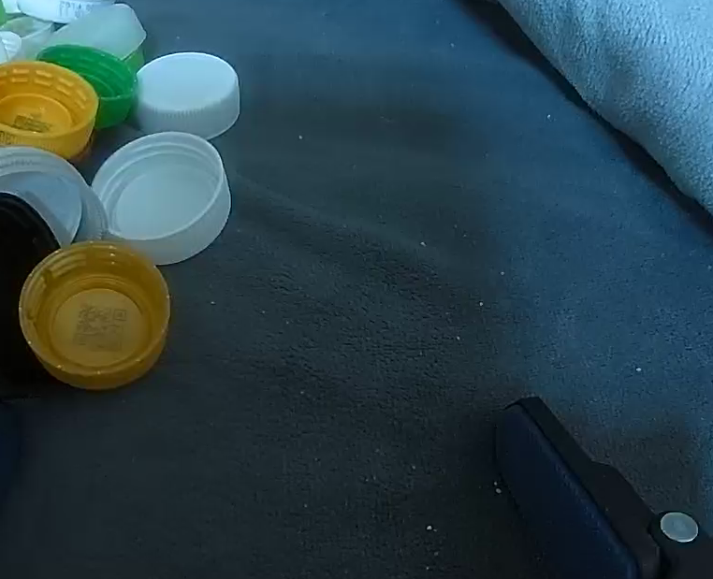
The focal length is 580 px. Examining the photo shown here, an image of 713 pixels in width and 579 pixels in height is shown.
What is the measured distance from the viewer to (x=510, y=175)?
0.487 ft

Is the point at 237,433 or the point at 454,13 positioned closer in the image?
the point at 237,433

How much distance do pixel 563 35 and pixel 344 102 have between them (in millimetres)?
70

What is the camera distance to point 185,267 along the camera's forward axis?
0.401 ft

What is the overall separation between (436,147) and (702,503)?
11.3 cm

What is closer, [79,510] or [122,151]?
[79,510]

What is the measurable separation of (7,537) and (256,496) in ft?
0.152

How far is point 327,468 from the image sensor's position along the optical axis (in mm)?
101

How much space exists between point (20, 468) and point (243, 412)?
0.045 metres

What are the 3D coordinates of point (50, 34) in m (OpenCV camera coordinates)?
(-0.101, -0.086, 0.161)

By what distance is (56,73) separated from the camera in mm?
115

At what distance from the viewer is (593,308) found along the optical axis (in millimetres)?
125

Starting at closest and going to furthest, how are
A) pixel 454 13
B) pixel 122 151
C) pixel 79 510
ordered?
pixel 79 510 < pixel 122 151 < pixel 454 13

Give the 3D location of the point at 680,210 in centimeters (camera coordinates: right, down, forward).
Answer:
(9.4, -2.0, 14.5)

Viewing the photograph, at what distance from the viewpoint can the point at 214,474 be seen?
0.318ft

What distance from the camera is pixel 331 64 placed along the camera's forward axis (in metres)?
0.174

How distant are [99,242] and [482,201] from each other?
91 mm

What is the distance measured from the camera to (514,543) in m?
0.096

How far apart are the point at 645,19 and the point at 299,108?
0.334ft

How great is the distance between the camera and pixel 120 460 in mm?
95

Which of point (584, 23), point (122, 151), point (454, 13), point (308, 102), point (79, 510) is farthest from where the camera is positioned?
point (454, 13)

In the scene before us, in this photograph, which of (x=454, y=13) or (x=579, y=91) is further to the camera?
(x=454, y=13)

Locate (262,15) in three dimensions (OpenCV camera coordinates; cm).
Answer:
(-3.2, -10.0, 19.2)
